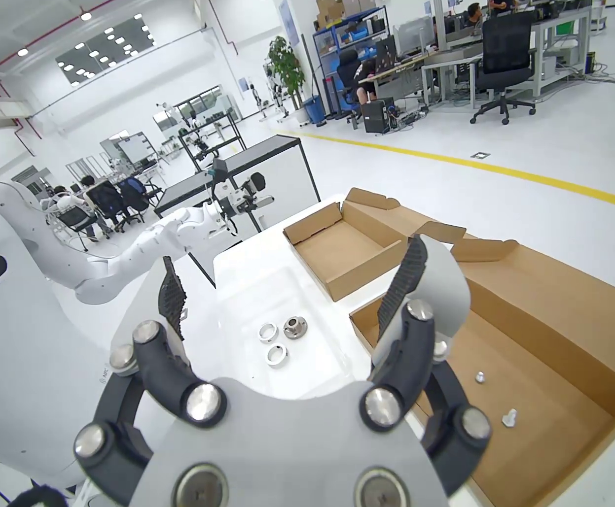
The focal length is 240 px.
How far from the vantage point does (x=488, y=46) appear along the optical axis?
242.6 cm

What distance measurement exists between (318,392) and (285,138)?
1092 mm

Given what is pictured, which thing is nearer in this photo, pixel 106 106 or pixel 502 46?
pixel 502 46

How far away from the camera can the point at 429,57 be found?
331.9cm

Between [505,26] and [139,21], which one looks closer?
[505,26]

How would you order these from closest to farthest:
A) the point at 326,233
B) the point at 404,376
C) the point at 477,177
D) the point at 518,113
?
the point at 404,376
the point at 326,233
the point at 477,177
the point at 518,113

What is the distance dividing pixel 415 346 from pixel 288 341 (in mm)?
495

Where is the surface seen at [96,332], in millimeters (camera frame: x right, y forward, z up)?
(-1959, 2061, -736)

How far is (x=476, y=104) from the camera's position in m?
3.139

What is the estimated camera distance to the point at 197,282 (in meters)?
2.156

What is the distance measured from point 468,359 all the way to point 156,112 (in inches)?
283.68

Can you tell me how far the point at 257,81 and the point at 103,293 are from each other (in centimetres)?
664.0

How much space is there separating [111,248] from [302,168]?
13.288ft

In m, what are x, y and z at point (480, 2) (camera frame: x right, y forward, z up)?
(2.751, 3.249, 3.946)

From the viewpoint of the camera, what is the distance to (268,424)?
5.6 centimetres

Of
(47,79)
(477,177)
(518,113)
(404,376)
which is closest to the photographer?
(404,376)

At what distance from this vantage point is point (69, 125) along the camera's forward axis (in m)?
4.779

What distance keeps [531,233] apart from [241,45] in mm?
6688

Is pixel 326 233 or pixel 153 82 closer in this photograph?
pixel 326 233

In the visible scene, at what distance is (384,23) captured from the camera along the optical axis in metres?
4.367

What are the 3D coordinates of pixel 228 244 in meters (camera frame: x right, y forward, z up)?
(-0.415, 1.188, 0.045)

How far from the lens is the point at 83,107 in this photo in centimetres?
474.3

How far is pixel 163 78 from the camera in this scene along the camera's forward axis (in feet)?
16.595
